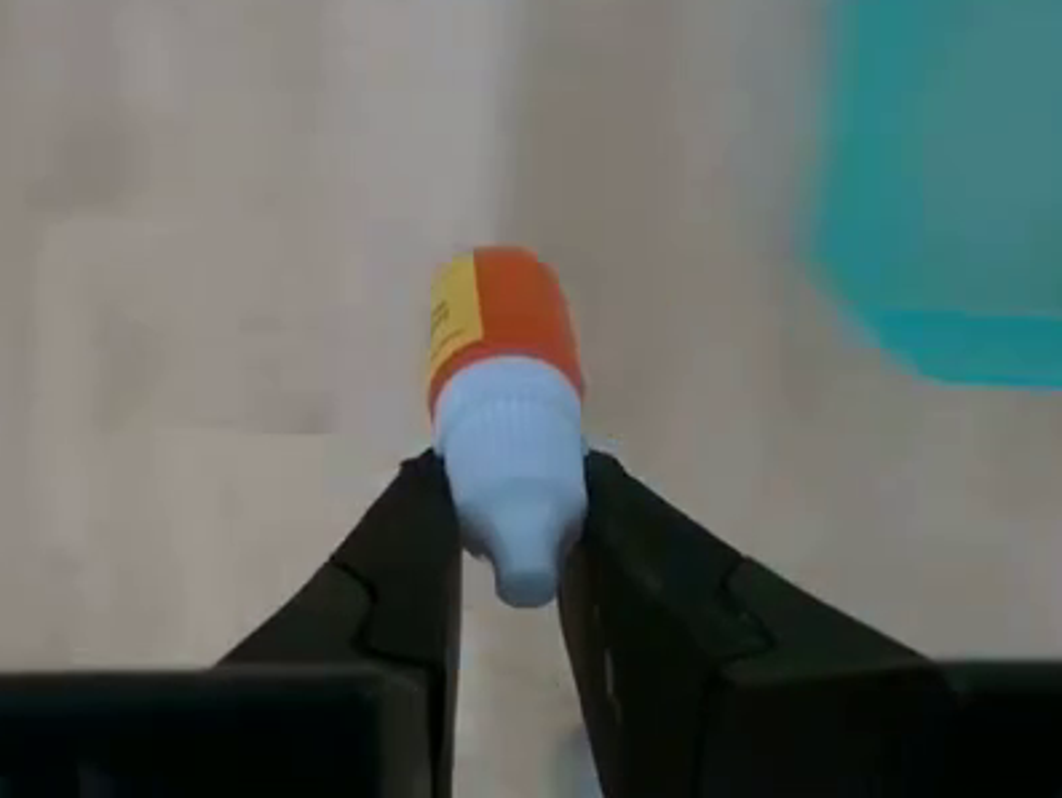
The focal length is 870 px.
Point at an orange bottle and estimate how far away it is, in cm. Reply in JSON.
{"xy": [498, 370], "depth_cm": 10.0}
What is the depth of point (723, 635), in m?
0.061
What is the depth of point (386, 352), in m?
0.258
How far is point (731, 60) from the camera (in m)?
0.233
